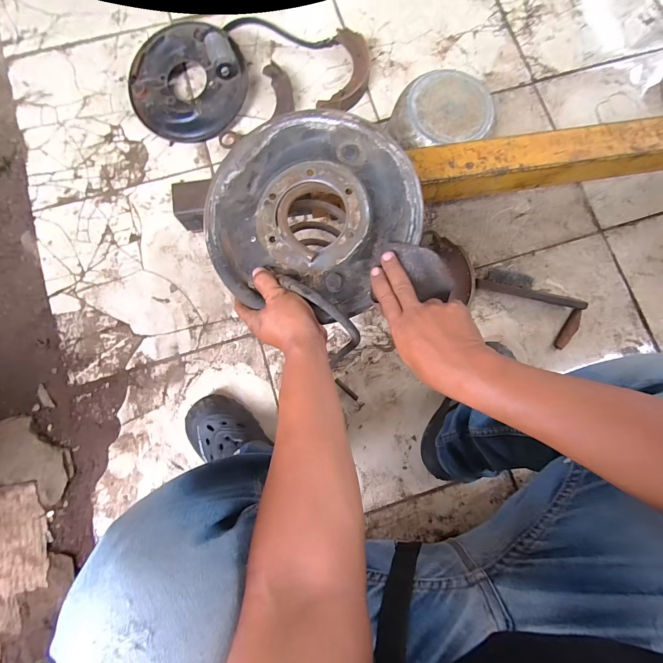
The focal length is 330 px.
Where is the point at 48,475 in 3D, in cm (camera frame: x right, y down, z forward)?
(-53.3, 27.1, 61.8)

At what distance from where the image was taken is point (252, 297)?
0.411m

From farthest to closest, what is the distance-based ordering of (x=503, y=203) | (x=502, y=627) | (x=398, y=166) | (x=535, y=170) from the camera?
1. (x=503, y=203)
2. (x=535, y=170)
3. (x=398, y=166)
4. (x=502, y=627)

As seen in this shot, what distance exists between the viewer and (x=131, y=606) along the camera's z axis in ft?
0.624

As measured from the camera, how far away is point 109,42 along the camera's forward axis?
76.5cm

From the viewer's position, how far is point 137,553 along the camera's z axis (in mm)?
214

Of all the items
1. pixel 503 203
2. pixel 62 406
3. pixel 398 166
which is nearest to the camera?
pixel 398 166

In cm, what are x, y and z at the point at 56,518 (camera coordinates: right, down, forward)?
(-51.7, 35.2, 61.9)

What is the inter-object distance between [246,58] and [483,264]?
0.730 meters

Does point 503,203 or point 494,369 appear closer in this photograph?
point 494,369

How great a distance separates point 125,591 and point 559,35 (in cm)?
126.7

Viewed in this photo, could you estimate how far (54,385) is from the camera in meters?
0.669

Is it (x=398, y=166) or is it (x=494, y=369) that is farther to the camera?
(x=398, y=166)

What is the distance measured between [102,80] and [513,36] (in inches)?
38.51

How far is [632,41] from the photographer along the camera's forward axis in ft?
2.593

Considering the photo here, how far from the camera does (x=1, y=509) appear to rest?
598 mm

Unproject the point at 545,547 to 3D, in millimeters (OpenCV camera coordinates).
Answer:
(194, 195, 298)

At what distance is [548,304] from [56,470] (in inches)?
41.15

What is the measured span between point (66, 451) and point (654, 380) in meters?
0.908

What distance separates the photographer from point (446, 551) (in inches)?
14.39

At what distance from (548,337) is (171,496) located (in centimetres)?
74.0

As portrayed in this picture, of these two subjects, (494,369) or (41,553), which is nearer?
(494,369)

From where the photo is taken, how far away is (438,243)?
0.702 metres
